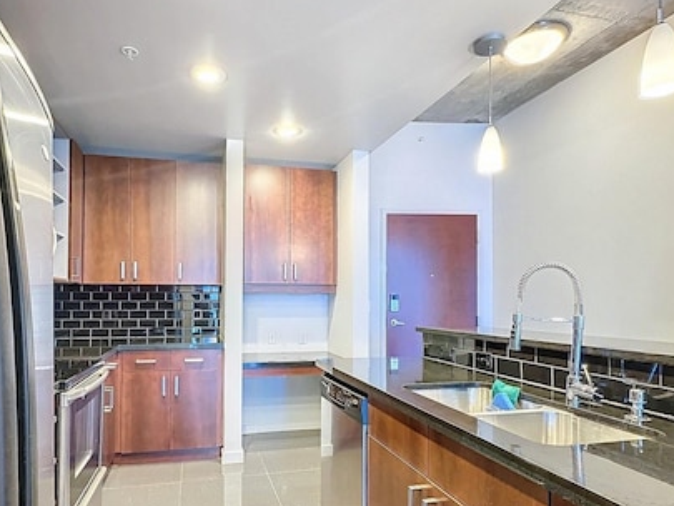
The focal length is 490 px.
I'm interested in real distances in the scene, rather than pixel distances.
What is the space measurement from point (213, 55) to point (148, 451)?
2.80 m

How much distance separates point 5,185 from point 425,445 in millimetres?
1312

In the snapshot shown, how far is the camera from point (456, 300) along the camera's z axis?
490 cm

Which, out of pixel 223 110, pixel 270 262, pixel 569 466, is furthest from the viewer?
pixel 270 262

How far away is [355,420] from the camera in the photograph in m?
2.03

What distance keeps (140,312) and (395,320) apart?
91.7 inches

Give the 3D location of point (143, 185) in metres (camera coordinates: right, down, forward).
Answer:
(-1.59, -0.54, 3.96)

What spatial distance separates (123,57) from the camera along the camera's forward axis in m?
2.49

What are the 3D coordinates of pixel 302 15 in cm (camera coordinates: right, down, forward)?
(-16, -100, 220)

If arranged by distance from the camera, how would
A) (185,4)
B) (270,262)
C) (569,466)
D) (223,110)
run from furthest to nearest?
(270,262), (223,110), (185,4), (569,466)

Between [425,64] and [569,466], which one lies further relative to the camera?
[425,64]

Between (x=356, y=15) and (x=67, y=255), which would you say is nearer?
(x=356, y=15)

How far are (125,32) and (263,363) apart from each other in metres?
2.55

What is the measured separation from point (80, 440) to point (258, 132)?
2.38 m

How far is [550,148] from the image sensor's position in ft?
14.9

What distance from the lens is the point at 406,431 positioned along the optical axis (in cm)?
161

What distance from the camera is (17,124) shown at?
83 centimetres

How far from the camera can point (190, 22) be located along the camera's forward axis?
7.25ft

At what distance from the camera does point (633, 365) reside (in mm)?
1600

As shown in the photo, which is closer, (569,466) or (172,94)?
(569,466)

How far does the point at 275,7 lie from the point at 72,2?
0.83 metres

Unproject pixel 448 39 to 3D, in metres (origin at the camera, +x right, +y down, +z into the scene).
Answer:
(0.50, -0.98, 2.45)

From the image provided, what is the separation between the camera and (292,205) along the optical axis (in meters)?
4.32
